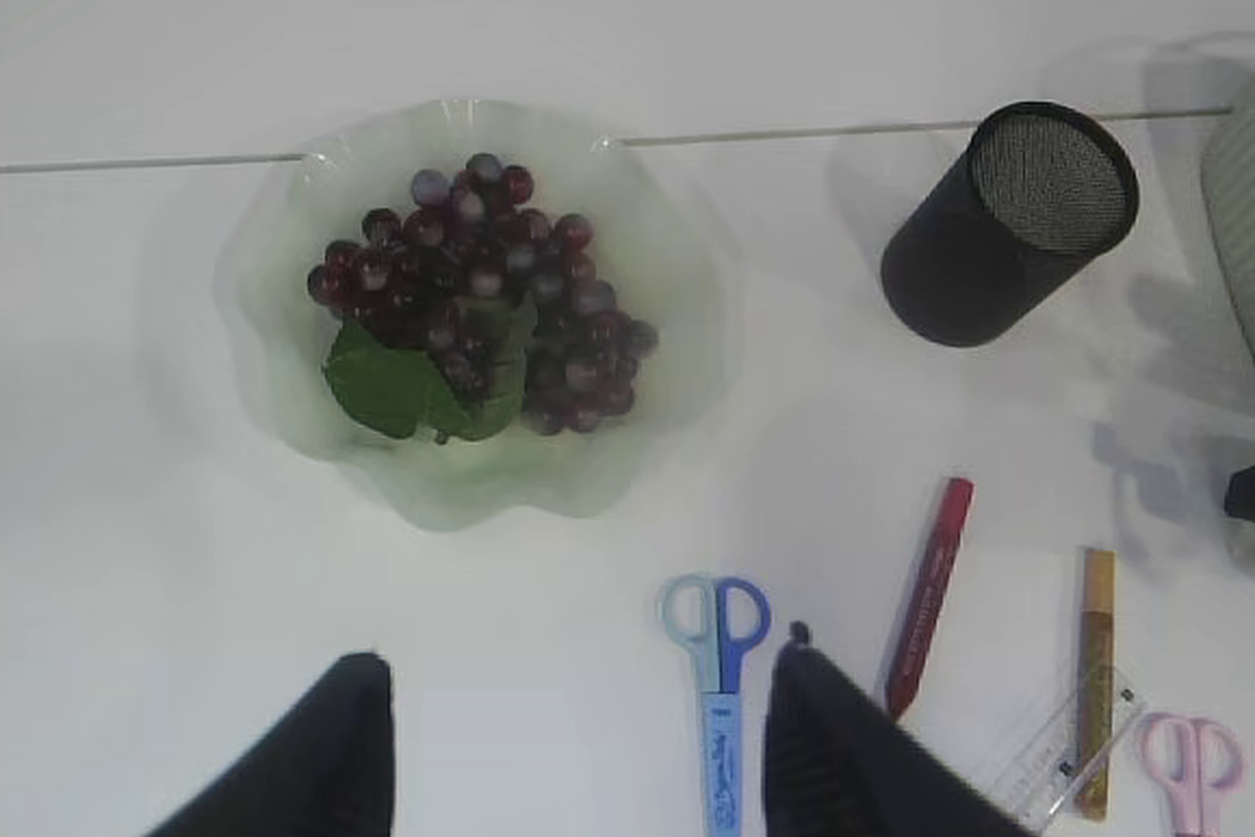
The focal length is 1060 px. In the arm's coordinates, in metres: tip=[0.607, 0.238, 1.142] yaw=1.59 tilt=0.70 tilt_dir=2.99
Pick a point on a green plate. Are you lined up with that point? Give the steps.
Green plate: at (282, 246)
Going straight down, the gripper lands at: (448, 784)
Offset right in the image ≈ -0.087 m
Offset up in the image ≈ 0.234 m
Image right, in the arm's axes = (cos(yaw), sin(yaw)) = (cos(1.59), sin(1.59)) = (-0.019, 1.000)
Image up, in the arm's axes = (-sin(yaw), cos(yaw)) = (-1.000, -0.019)
Move = offset right × image right + offset up × image up = -0.087 × (-0.019, 1.000) + 0.234 × (-1.000, -0.019) = (-0.232, -0.091) m
Target = tip + move = (0.607, 0.238) + (-0.232, -0.091) = (0.375, 0.147) m
Length of the move = √((-0.232)² + (-0.091)²) = 0.249 m
Lined up (within 0.02 m)? 0.249 ≥ 0.02, so no
